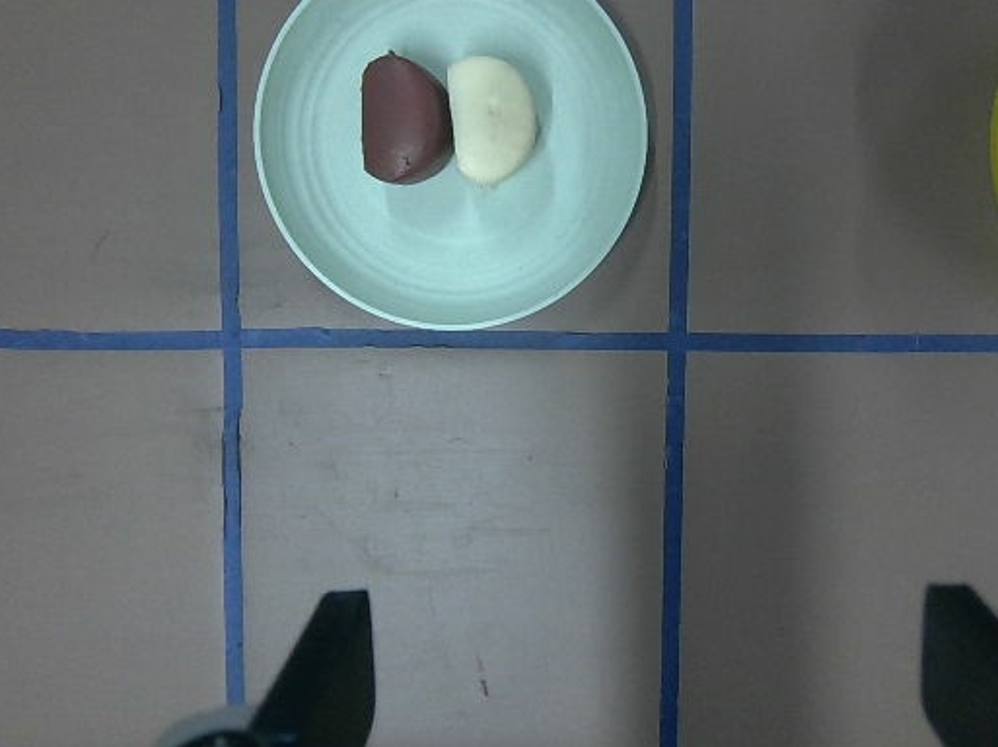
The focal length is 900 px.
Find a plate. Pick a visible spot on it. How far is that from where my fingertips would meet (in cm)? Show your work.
Where the fingertips would meet: pixel (640, 608), depth ≈ 16.0 cm
Plate: pixel (446, 253), depth ≈ 48.4 cm
Ahead = object depth - fingertip depth = 48.4 - 16.0 = 32.4 cm
Right of the fingertips ≈ -8.1 cm
Down from the fingertips ≈ -7.3 cm
Straight-line distance = sqrt(ahead^2 + right^2 + down^2) = sqrt(32.4^2 + (-8.1)^2 + (-7.3)^2) = 34.2 cm
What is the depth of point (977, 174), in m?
0.48
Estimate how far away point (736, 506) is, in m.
0.50
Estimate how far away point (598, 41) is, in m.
0.46
